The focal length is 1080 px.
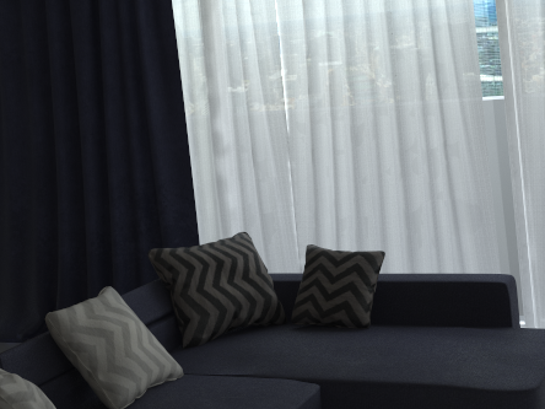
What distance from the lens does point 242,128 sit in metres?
6.14

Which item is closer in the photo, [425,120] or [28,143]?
[425,120]

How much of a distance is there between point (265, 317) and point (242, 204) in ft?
3.40

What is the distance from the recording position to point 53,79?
6455mm

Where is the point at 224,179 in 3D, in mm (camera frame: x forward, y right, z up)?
(6207, -275, 142)

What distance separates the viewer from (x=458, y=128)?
5.65 meters

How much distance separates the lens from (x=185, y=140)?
6.22 meters

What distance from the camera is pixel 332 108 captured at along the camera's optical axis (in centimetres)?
587

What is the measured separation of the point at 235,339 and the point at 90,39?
7.19 feet

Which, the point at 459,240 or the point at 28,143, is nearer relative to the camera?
the point at 459,240

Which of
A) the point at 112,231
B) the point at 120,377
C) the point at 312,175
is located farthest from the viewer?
the point at 112,231

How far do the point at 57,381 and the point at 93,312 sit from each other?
295 mm

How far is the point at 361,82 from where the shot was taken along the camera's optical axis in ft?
19.1

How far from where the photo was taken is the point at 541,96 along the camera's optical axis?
5.41 metres

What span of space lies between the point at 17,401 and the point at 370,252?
2071mm

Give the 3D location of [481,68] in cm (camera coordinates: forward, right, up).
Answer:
(563, 110, 71)

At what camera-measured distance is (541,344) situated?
4.69 meters

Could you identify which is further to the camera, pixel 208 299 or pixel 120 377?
pixel 208 299

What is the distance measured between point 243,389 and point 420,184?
6.02 ft

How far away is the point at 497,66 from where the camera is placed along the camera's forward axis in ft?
18.3

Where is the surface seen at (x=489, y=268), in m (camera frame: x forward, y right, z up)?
(5.69, 1.12, -0.32)

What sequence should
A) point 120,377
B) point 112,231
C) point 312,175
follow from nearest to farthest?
point 120,377
point 312,175
point 112,231

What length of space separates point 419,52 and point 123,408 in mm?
2453
